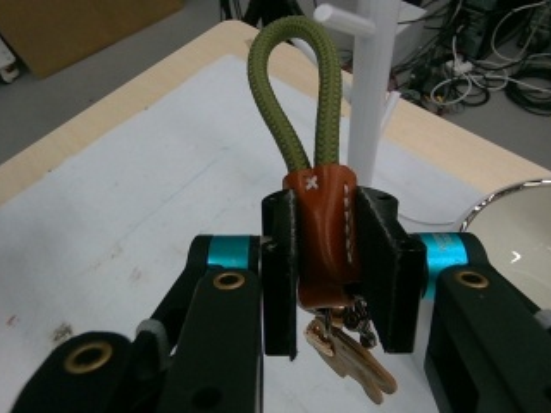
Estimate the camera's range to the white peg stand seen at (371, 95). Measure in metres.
0.202 metres
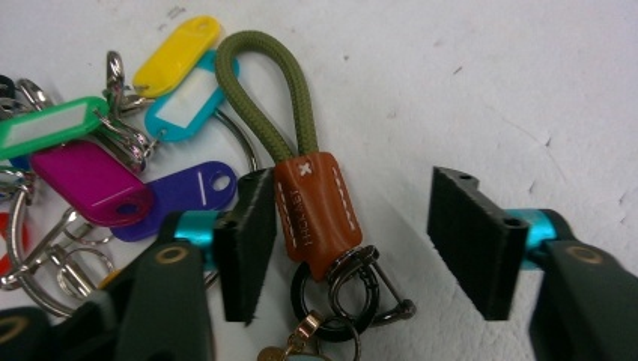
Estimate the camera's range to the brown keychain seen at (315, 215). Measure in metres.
0.102 metres
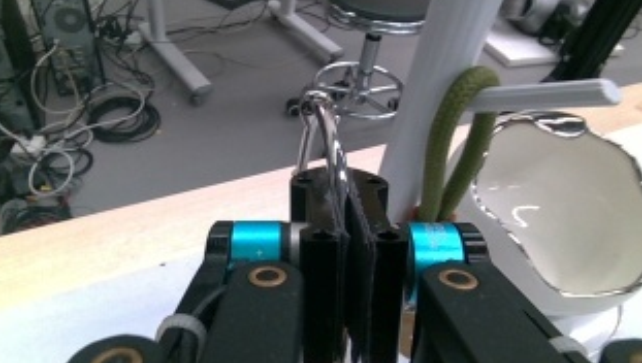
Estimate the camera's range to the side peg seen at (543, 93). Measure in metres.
0.127 metres
